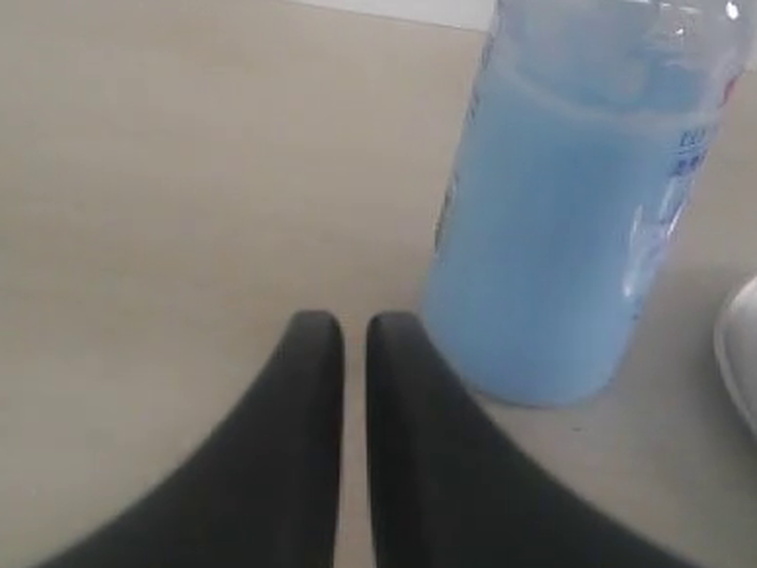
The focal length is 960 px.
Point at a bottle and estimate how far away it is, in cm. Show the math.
Location: (625, 22)
Edges: (492, 26), (725, 103)
Size in pixels = √((725 − 492)² + (103 − 26)²) = 245 px
Physical size ≈ 7.8 cm
Distance from the camera = focal length × physical size ÷ size in pixels = 960 × 7.8 ÷ 245 = 30.6 cm
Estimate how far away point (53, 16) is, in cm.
59.9
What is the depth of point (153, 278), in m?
0.40
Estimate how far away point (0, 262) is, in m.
0.40
